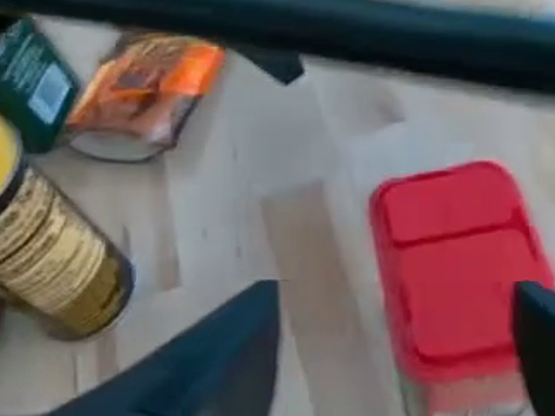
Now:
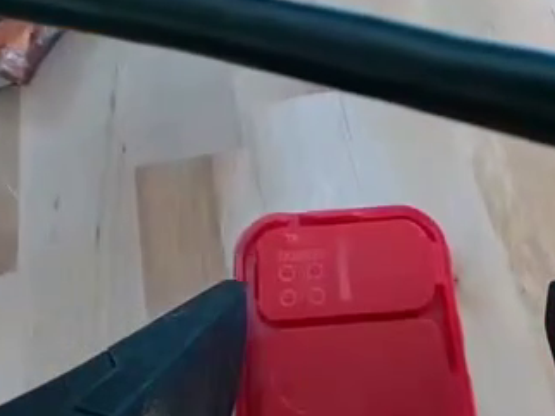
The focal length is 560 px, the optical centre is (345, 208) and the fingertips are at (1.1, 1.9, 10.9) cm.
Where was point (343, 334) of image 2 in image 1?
[450, 245]
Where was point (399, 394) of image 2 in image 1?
[496, 276]
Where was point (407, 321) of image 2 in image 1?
[496, 232]
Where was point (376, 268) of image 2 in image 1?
[468, 201]
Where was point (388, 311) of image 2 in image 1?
[480, 226]
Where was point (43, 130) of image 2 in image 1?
[186, 182]
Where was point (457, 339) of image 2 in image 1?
[536, 240]
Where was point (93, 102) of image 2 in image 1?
[220, 157]
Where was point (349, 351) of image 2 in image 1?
[456, 254]
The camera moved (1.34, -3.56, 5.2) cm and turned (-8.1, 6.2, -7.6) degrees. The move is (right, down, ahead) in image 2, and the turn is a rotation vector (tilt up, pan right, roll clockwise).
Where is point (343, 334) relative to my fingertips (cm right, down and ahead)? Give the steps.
In image 1: (450, 245)
Lens distortion: small
With the camera's turn undone = (450, 245) rotated by (8.1, -6.2, 7.6) degrees = (388, 175)
Disparity in y = 175 − 334 = -159 px
Pixels from centre = 175 − 208 = -33 px
Depth = (focal length × move down − pixels from centre × move ahead) / disparity = (560 × (-3.56) − (-33) × 5.2) / (-159) = (-1993.6 − (-171.6)) / (-159) = -1822 / (-159) = 11.5 cm
Right of the camera = (x − centre x) × depth / focal length = (343 − 345) × 11.5 / 560 = 0.0 cm
Down from the camera = (y − centre y) × depth / focal length = (334 − 208) × 11.5 / 560 = 2.6 cm
Offset = (right, down, depth) − fingertips = (0.0, 2.6, 11.5) − (1.1, 1.9, 10.9) = (-1.1, 0.7, 0.6) cm
Between the fingers? yes
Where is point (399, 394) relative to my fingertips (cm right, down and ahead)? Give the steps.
In image 1: (496, 276)
Lens distortion: small
With the camera's turn undone = (496, 276) rotated by (8.1, -6.2, 7.6) degrees = (427, 211)
Disparity in y = 211 − 394 = -183 px
Pixels from centre = 211 − 208 = 3 px
Depth = (focal length × move down − pixels from centre × move ahead) / disparity = (560 × (-3.56) − 3 × 5.2) / (-183) = (-1993.6 − 15.6) / (-183) = -2009.2 / (-183) = 11.0 cm
Right of the camera = (x − centre x) × depth / focal length = (399 − 345) × 11.0 / 560 = 1.1 cm
Down from the camera = (y − centre y) × depth / focal length = (394 − 208) × 11.0 / 560 = 3.7 cm
Offset = (right, down, depth) − fingertips = (1.1, 3.7, 11.0) − (1.1, 1.9, 10.9) = (0.0, 1.8, 0.1) cm
Between the fingers? maybe
